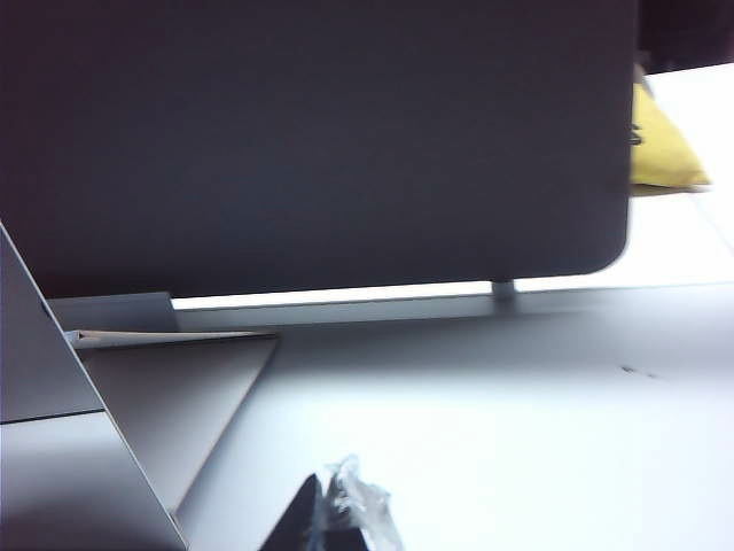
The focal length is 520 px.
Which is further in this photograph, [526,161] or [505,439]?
[526,161]

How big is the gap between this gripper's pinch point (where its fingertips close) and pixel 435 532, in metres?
0.243

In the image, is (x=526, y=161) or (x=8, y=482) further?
(x=526, y=161)

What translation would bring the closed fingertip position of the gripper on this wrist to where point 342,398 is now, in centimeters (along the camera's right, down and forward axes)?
(-1.6, 6.4, 32.5)

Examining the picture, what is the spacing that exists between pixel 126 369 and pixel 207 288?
0.109 meters

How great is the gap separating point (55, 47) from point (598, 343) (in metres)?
0.510

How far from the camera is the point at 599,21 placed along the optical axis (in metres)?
0.347

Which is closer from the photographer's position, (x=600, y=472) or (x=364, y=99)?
(x=600, y=472)

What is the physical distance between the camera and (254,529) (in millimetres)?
333

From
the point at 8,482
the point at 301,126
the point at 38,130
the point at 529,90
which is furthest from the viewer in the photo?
the point at 38,130

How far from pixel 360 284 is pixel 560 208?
194 millimetres

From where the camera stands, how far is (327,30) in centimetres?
38.3

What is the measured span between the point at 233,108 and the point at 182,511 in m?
0.309

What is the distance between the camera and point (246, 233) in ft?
1.646

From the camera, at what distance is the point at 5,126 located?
19.44 inches

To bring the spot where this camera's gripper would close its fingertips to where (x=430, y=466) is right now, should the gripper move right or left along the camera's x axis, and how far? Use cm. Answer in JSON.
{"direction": "right", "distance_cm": 4.7}

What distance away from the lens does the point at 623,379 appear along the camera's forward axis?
1.236ft

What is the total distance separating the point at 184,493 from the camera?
0.355m

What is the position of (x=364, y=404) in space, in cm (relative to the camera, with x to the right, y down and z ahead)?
(-0.7, 10.3, 41.0)

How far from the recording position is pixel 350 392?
427 millimetres

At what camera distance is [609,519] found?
0.954 ft

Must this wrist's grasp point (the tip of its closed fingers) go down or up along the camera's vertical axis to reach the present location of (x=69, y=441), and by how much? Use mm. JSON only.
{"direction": "down", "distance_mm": 54}

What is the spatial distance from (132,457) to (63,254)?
1.232ft

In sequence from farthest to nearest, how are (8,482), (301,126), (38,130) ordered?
1. (38,130)
2. (301,126)
3. (8,482)

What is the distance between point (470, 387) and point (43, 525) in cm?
30.6

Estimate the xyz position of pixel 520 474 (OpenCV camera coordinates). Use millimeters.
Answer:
(91, 125, 327)

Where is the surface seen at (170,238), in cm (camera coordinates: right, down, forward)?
(-20.5, -3.6, 52.8)
